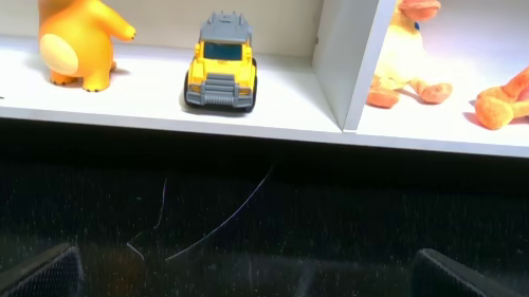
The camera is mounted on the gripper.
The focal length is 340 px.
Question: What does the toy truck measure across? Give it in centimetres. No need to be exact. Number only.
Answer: 5

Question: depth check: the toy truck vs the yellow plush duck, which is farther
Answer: yellow plush duck

